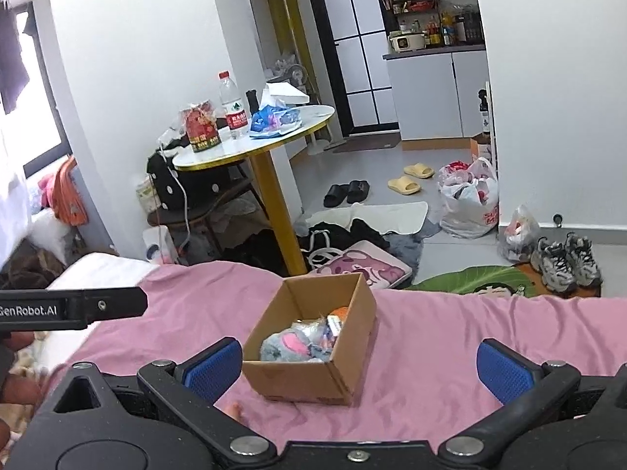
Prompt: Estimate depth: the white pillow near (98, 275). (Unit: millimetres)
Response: ~991 mm.

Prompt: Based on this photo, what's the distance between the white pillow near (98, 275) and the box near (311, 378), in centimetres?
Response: ~98.0 cm.

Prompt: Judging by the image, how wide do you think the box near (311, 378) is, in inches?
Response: ~6.9 in.

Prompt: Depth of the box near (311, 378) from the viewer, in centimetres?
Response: ~43.6 cm.

